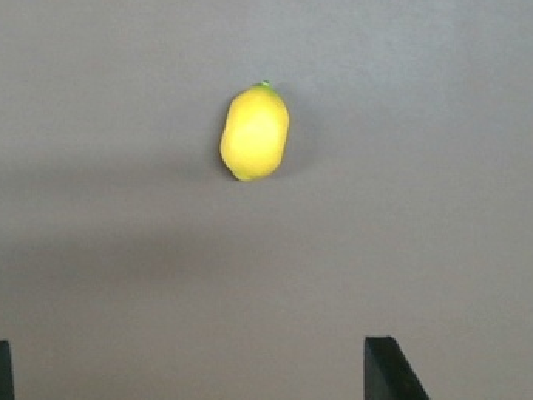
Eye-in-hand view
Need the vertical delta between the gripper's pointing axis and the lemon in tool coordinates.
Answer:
1.1 cm up
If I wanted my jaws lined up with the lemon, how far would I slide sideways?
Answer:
3.6 cm right
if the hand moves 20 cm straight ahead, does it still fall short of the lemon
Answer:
yes
